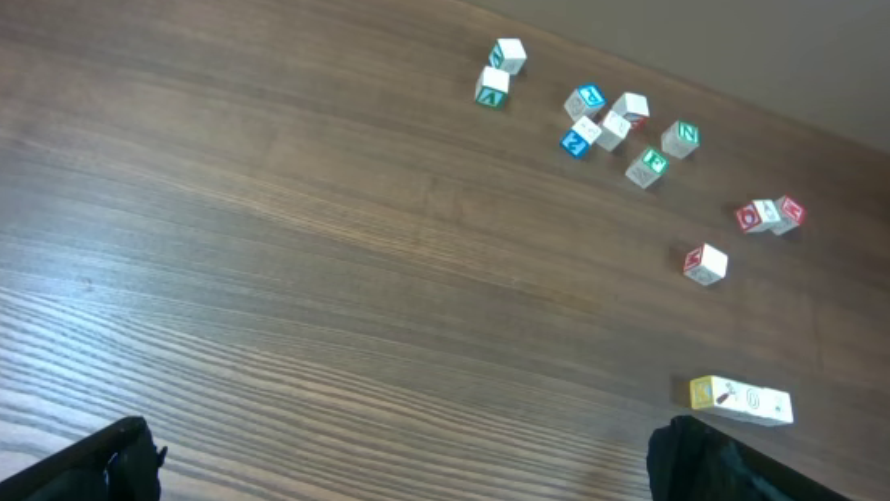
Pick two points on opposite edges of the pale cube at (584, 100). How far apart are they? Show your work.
Actual size ~ 4.3 cm
Opposite edges: (566, 110), (600, 93)
Apparent size = sqrt((600 - 566)**2 + (110 - 93)**2) = 38 px
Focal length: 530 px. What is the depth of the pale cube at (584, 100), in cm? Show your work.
Depth = focal length * actual size / apparent size = 530 * 4.3 / 38 = 60.0 cm
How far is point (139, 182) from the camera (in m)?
0.467
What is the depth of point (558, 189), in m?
0.587
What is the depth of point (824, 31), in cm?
62.8
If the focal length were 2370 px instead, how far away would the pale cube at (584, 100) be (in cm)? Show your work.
Depth = focal length * actual size / apparent size = 2370 * 4.3 / 38 = 268.2 cm
